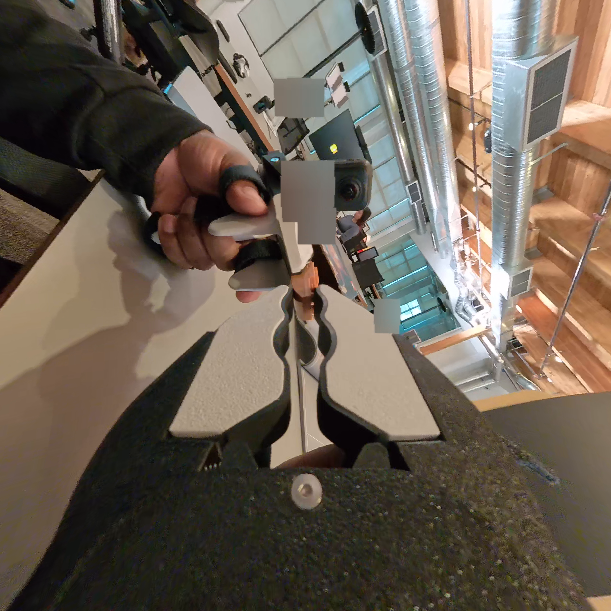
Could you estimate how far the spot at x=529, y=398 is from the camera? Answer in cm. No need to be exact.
60 cm
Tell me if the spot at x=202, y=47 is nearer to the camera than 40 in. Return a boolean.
true
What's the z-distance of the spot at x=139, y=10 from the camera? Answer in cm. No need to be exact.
144 cm
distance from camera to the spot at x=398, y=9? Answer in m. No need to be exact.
3.93 m
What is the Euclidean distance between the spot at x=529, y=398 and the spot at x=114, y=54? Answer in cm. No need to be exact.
97 cm
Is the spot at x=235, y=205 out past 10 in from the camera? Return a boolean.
false
